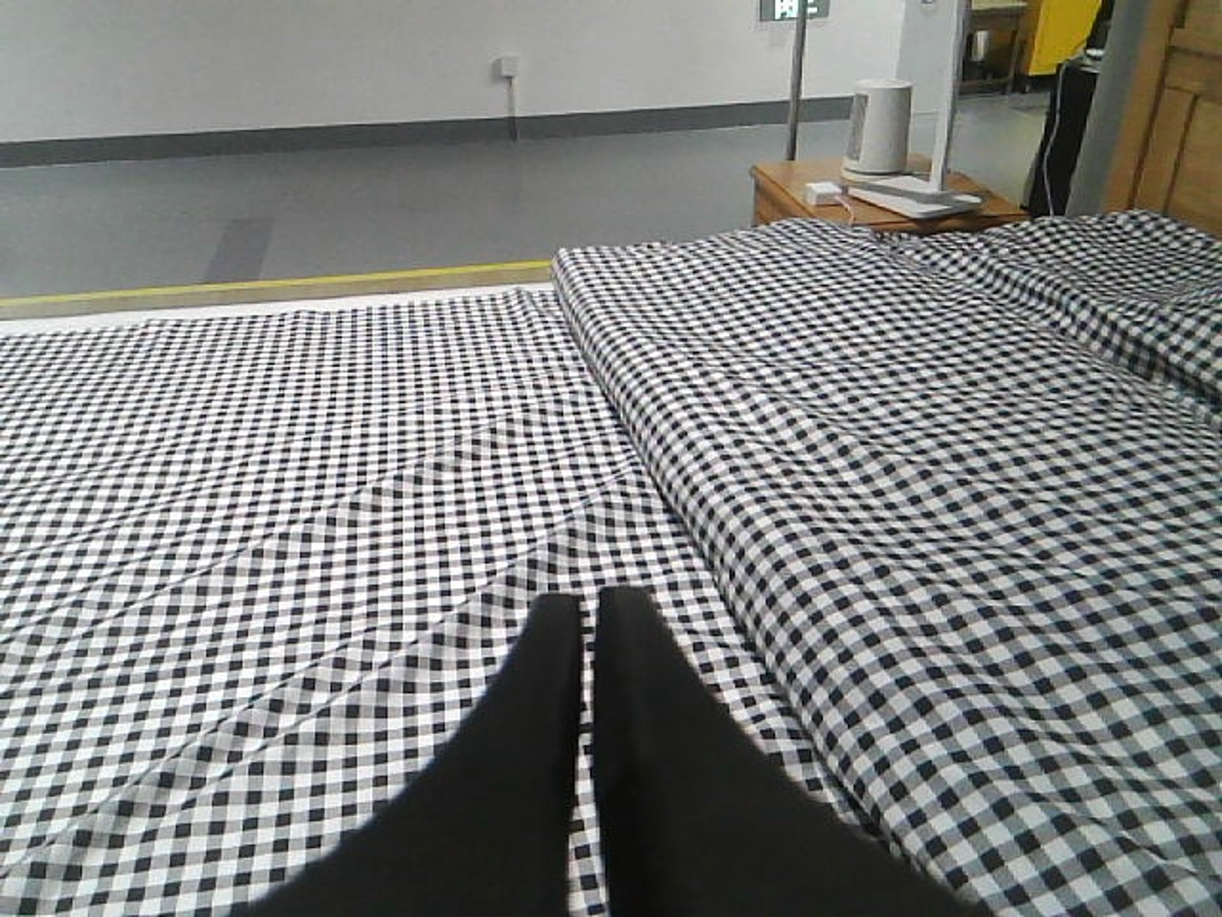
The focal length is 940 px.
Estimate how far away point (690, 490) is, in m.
0.864
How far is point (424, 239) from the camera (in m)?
3.432
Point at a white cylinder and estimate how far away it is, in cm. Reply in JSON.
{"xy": [881, 119], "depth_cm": 193.5}
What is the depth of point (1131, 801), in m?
0.517
